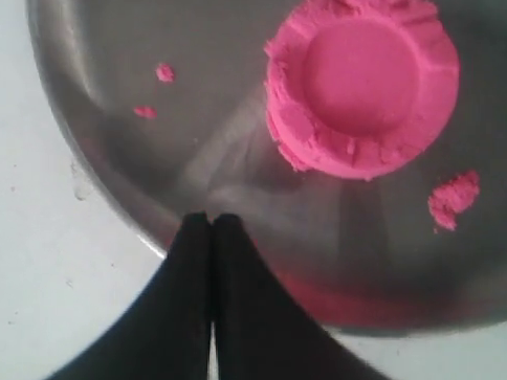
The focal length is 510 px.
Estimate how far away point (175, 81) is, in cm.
21.3
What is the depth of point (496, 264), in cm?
18.4
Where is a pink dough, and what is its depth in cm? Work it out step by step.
Position in the image: (361, 83)
Edge pixels: (299, 5), (417, 154)
Apparent span = sqrt((417 - 299)**2 + (154 - 5)**2) = 190 px
Actual span ~ 6.3 cm
Depth = focal length * actual span / apparent span = 510 * 6.3 / 190 = 16.9 cm
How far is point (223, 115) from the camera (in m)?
0.208
